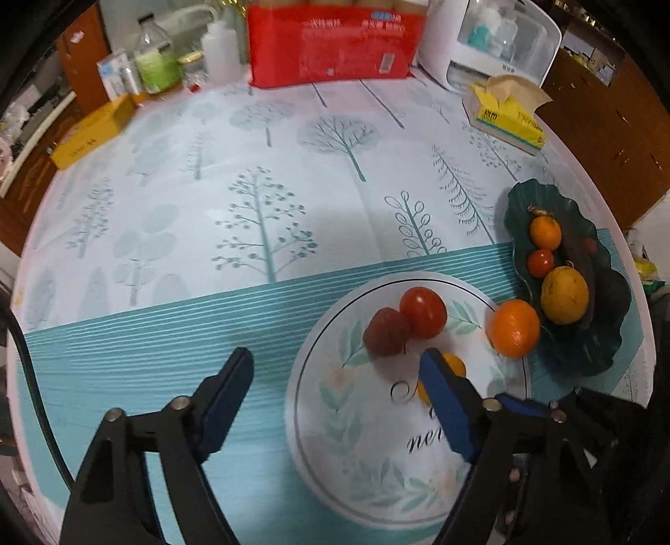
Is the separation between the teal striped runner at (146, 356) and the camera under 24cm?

yes

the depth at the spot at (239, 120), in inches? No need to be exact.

approx. 10in

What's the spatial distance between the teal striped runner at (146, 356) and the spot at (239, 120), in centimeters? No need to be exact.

approx. 29cm

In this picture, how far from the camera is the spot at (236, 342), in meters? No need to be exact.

approx. 0.17m

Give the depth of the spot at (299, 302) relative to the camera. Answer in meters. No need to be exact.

approx. 0.18m

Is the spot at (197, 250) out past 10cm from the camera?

yes

